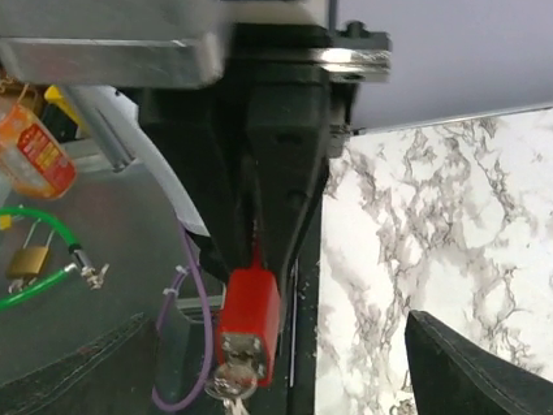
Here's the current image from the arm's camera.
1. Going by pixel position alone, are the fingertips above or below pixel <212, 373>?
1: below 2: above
2
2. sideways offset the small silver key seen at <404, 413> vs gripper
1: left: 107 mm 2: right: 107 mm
2
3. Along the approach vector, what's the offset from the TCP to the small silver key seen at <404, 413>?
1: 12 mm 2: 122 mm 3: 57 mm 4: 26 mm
2
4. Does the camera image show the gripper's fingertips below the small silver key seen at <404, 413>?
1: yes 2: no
2
